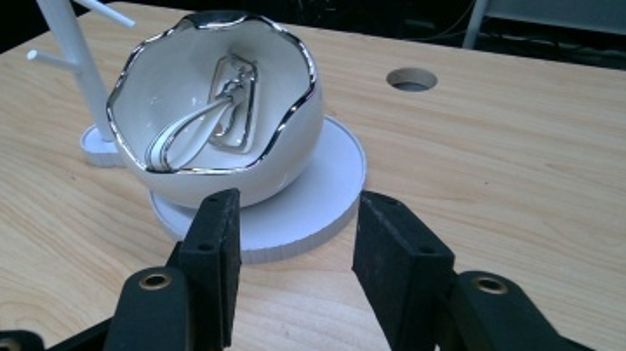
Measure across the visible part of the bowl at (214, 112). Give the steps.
Physical size ≈ 13.0 cm
Opposite edges: (108, 113), (322, 105)
Apparent size = √((322 − 108)² + (113 − 105)²) = 214 px
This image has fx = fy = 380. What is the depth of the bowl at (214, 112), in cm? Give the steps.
Distance from the camera = focal length × physical size ÷ apparent size = 380 × 13.0 ÷ 214 = 23.1 cm
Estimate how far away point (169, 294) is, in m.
0.07
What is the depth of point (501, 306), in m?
0.06
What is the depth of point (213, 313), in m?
0.08
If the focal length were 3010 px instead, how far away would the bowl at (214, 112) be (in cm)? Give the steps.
Distance from the camera = focal length × physical size ÷ apparent size = 3010 × 13.0 ÷ 214 = 182.9 cm
